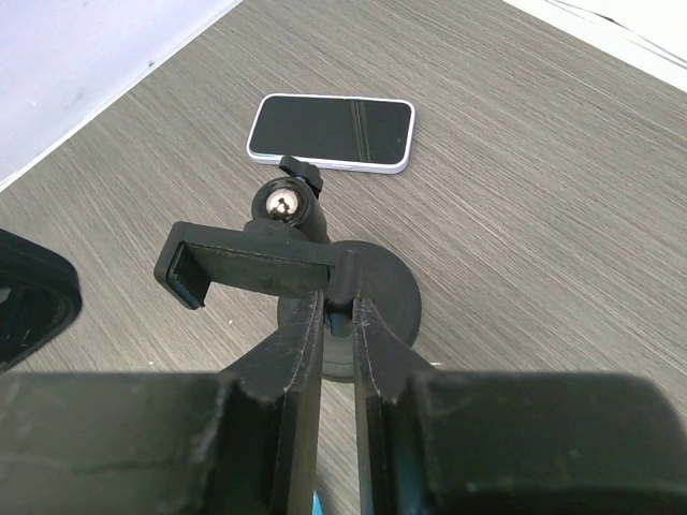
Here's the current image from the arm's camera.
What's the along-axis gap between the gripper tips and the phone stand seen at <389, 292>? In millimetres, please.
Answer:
104 millimetres
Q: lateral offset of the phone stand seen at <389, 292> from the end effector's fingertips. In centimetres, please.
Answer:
right: 3.6 centimetres
